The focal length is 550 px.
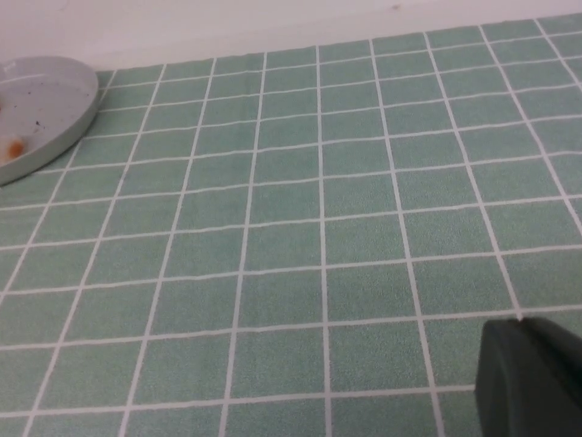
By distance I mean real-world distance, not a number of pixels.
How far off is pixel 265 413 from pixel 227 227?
130 millimetres

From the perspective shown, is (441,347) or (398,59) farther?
(398,59)

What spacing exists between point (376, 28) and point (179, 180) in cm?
25.0

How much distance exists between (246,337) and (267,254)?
59mm

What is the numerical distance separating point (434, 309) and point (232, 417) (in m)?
0.113

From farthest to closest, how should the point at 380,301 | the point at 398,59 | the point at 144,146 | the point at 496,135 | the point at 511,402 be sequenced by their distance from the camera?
the point at 398,59, the point at 144,146, the point at 496,135, the point at 380,301, the point at 511,402

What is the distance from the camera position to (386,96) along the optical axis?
432 millimetres

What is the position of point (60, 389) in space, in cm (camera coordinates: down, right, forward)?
(8.6, -11.5, 27.7)

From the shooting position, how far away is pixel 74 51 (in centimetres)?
55.5

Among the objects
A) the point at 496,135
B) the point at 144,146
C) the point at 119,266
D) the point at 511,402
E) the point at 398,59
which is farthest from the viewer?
the point at 398,59

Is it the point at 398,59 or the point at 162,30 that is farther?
the point at 162,30

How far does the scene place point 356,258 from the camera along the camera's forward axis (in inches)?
12.29

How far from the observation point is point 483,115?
1.298 feet

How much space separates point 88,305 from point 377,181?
0.192 m

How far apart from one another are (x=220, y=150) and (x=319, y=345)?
0.191 metres

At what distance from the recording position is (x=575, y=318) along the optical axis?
0.263 m

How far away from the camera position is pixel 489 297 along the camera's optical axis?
279 mm

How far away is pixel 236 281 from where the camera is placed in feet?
1.024

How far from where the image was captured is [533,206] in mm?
322

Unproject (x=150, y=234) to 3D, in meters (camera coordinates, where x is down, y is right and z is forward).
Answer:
(0.010, -0.089, 0.352)

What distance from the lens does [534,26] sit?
48.1cm

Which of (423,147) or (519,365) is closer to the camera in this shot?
(519,365)

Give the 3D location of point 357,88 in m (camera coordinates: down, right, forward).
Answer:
(-0.105, 0.054, 0.446)
